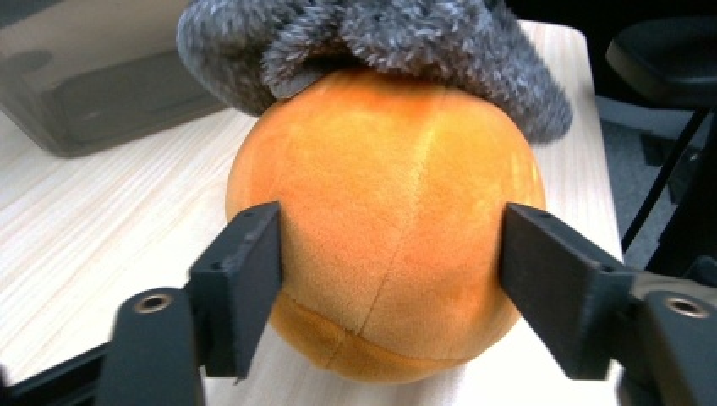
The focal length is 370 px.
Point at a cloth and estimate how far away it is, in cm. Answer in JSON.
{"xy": [381, 43], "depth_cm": 9.0}
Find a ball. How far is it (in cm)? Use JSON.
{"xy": [381, 229], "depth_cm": 8.6}
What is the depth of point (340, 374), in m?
0.099
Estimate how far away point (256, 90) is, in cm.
12.3
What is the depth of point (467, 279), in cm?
9.1
